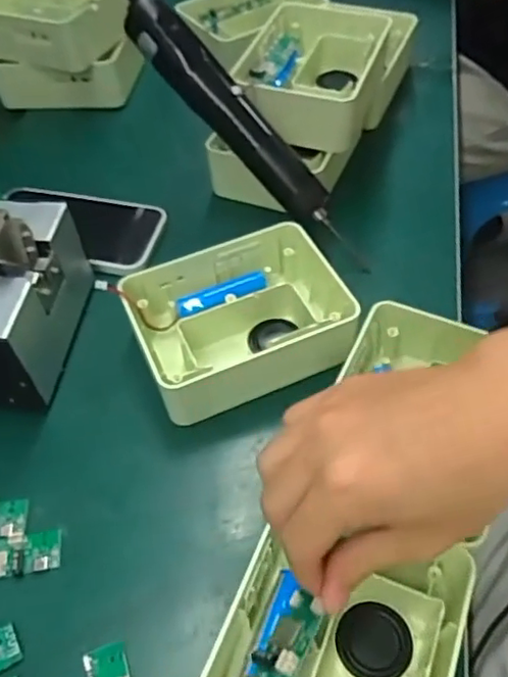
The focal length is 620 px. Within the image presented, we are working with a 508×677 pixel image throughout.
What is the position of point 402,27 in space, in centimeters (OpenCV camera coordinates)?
(15.1, -31.6, 63.2)

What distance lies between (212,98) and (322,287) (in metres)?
0.159

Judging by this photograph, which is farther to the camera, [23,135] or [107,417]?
[23,135]

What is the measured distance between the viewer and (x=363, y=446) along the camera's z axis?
0.242 meters

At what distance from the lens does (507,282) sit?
1152 mm

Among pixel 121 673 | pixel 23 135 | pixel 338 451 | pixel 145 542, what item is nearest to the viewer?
pixel 338 451

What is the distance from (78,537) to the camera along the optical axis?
1.203 feet

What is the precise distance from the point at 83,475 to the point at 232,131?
26.7 centimetres

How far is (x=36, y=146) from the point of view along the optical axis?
25.78 inches

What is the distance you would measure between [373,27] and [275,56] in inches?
3.55

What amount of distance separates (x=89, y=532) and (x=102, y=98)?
454 mm

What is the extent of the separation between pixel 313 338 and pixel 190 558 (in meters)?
0.153

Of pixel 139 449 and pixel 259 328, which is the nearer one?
pixel 139 449

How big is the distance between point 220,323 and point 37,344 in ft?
0.439

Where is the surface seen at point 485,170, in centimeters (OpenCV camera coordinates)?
(35.3, -25.7, 94.4)

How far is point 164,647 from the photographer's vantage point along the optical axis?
328mm

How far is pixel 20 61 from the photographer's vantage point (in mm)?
611

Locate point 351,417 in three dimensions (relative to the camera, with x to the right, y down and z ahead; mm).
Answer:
(41, 33, 258)

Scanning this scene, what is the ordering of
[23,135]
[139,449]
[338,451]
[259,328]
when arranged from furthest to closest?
[23,135]
[259,328]
[139,449]
[338,451]

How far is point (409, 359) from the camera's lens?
43.5cm

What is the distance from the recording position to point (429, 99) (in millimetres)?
649

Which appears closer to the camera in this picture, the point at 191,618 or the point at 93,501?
the point at 191,618

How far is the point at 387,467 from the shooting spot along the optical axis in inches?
9.37
